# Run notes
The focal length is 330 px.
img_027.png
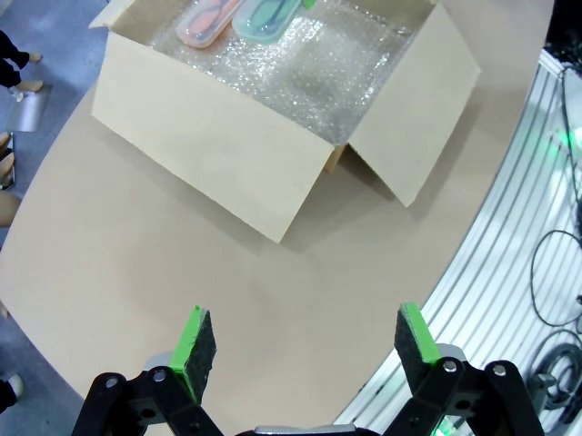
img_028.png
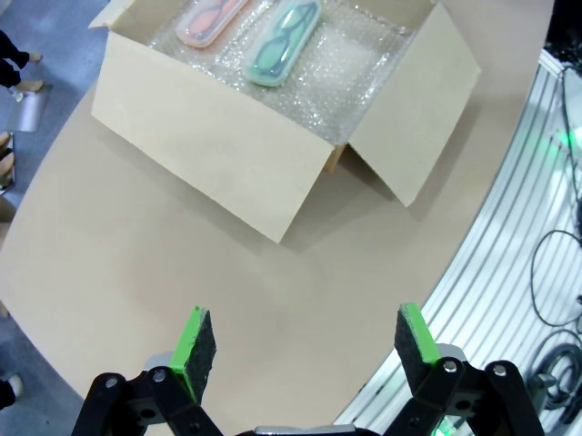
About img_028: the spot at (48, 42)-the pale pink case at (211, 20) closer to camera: the pale pink case at (211, 20)
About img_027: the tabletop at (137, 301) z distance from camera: 40.5 cm
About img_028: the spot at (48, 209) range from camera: 42.3 cm
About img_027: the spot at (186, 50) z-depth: 42.2 cm
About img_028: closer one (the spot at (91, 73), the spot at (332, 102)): the spot at (332, 102)
